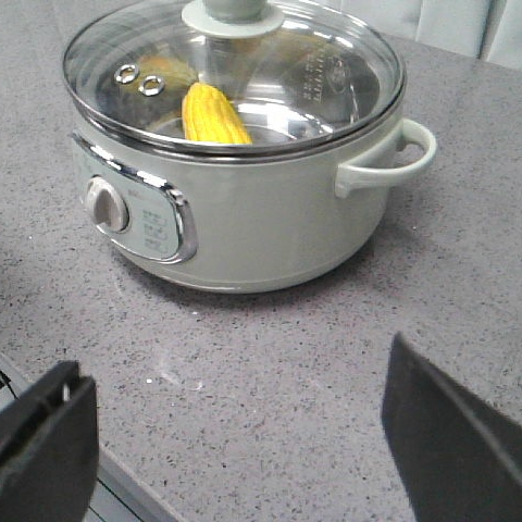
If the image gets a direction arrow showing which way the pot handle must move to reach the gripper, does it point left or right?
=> Left.
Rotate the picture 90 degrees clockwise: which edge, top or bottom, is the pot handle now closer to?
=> Bottom.
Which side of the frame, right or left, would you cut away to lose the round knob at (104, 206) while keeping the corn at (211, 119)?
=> Left.
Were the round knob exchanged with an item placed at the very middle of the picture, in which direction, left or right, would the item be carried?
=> Left.
